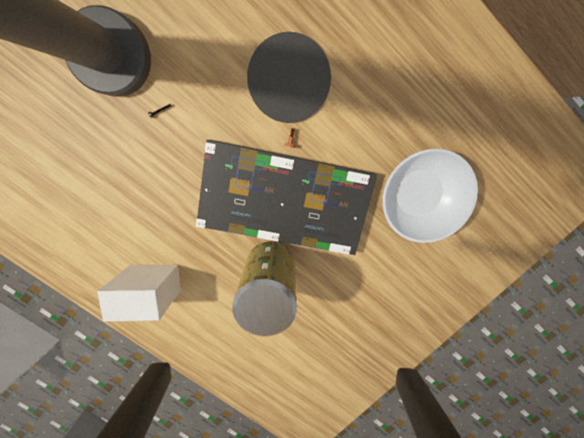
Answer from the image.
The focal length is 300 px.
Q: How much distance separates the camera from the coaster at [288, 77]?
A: Looks like 35.5 cm.
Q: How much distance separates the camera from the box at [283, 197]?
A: Looks like 37.6 cm.
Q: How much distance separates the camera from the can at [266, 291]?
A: Looks like 29.7 cm.
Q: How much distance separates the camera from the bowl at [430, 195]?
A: Looks like 39.5 cm.
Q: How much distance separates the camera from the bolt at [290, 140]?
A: Looks like 36.8 cm.
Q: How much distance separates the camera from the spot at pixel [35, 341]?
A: Looks like 136.5 cm.
